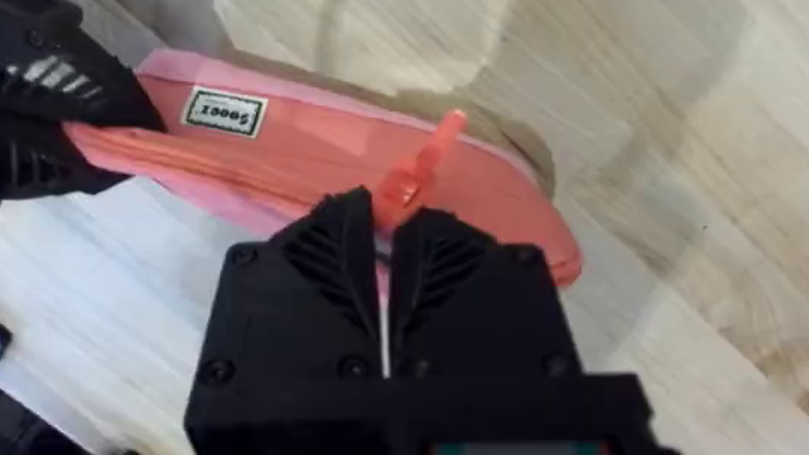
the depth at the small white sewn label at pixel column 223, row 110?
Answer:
256 millimetres.
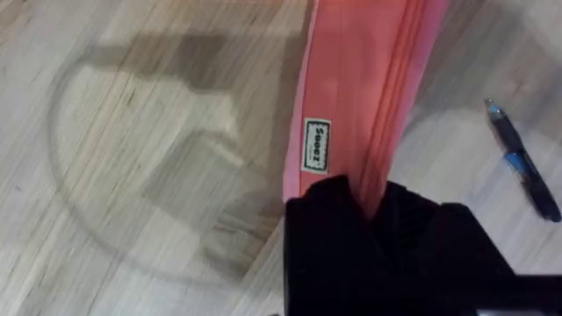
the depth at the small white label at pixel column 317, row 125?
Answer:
197 millimetres.
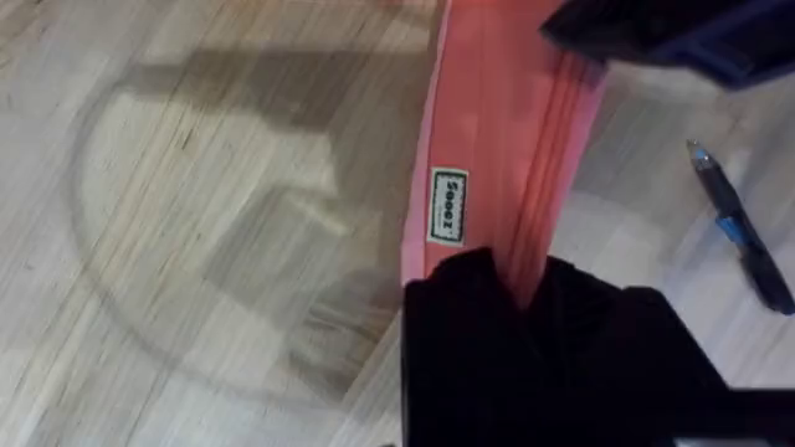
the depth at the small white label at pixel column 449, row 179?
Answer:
198 millimetres.
